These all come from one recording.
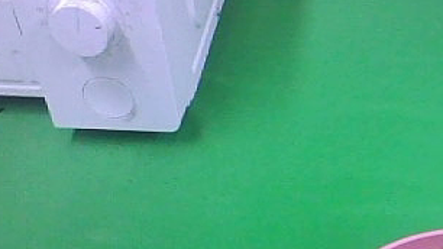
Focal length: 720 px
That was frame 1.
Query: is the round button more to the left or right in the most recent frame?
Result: Left.
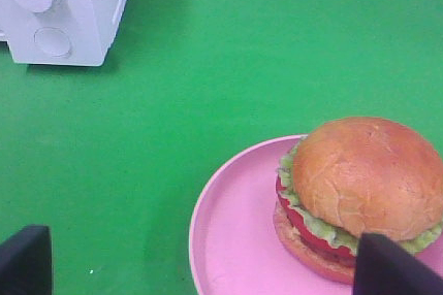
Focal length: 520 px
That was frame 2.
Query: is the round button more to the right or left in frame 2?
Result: Left.
